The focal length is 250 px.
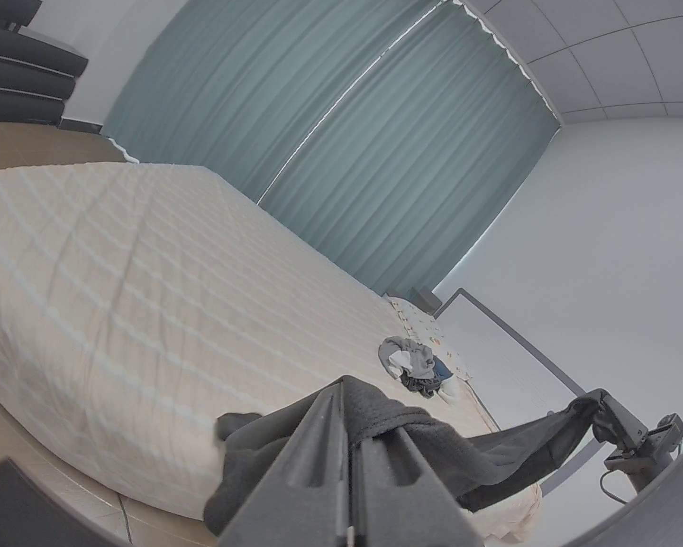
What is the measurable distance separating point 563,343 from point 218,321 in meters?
1.510

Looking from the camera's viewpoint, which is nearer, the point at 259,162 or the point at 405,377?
the point at 405,377

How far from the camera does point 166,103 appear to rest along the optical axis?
1.455 metres

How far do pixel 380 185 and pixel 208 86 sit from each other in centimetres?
157.6

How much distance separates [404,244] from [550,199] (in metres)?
1.291

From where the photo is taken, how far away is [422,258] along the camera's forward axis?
6.957 ft

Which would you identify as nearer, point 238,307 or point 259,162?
point 238,307

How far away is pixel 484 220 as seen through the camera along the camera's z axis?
6.675ft

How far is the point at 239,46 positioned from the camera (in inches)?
53.70

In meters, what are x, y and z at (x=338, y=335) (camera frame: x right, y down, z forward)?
(-0.012, 0.212, 0.831)

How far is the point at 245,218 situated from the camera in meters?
1.141

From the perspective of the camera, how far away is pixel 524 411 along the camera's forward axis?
949 mm

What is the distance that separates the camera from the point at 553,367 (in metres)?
0.946

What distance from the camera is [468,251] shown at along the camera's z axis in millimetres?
2102

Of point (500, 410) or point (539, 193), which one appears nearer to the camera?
point (500, 410)

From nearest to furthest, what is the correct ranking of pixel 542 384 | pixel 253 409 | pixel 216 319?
pixel 253 409 < pixel 216 319 < pixel 542 384

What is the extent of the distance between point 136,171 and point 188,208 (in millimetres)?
236

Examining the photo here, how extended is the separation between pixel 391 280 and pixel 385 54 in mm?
1885

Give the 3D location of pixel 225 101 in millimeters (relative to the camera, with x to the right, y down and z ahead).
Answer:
(-892, -1290, 1521)

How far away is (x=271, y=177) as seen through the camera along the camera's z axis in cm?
176.5

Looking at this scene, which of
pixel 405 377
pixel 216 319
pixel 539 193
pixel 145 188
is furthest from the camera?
pixel 539 193

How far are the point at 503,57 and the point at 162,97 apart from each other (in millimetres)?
2970

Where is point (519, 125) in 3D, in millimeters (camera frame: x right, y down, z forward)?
(1650, -1357, 1730)
